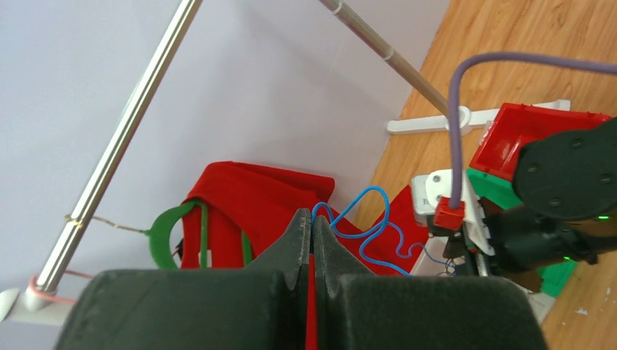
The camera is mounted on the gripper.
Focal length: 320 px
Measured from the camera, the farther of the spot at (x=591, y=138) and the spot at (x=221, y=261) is the spot at (x=221, y=261).
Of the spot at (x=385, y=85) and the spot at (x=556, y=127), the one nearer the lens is the spot at (x=556, y=127).
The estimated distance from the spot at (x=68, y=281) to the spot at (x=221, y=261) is 251mm.
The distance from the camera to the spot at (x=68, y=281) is 453mm.
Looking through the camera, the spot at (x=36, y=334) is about 532mm away.
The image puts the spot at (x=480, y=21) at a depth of 695mm.
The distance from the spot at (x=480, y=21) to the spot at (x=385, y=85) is 246mm.
